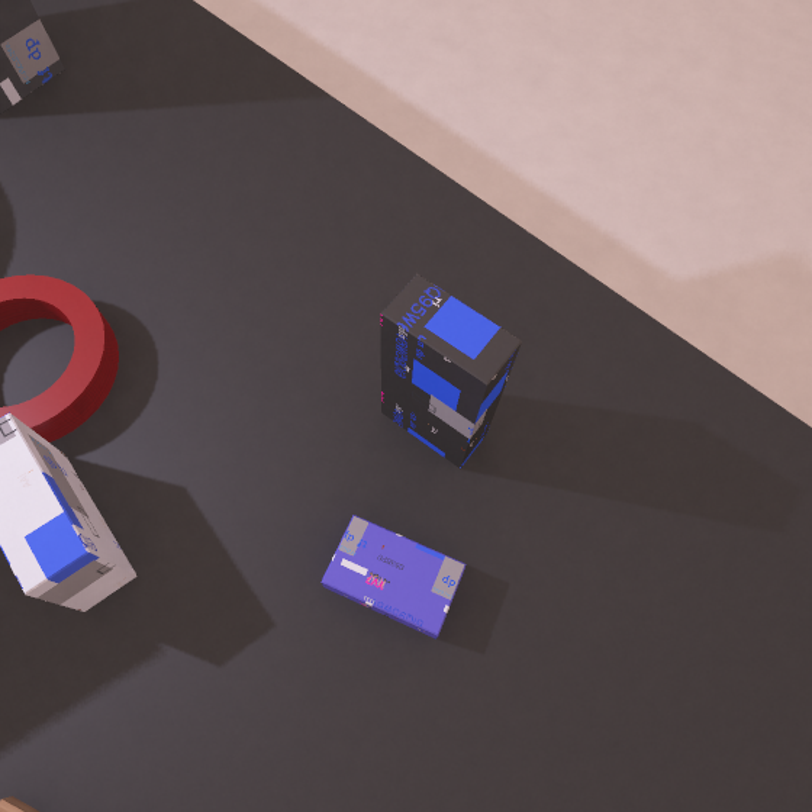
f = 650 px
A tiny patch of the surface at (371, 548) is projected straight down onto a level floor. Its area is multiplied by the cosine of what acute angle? 0 degrees
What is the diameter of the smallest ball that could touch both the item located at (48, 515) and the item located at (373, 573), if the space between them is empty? 4.2 inches
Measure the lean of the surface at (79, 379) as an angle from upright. 89 degrees
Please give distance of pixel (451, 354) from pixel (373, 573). 5.2 inches
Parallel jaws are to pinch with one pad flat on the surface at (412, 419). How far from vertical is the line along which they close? 90 degrees
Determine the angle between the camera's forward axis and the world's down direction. 24 degrees
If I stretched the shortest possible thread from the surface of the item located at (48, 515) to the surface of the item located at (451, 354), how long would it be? 6.7 inches
